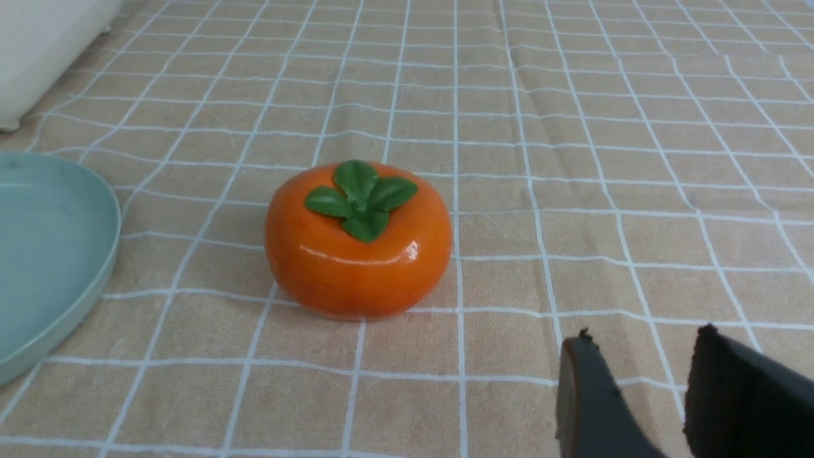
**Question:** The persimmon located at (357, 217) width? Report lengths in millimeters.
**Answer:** 86 mm

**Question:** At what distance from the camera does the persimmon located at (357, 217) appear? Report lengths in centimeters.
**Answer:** 26.1 cm

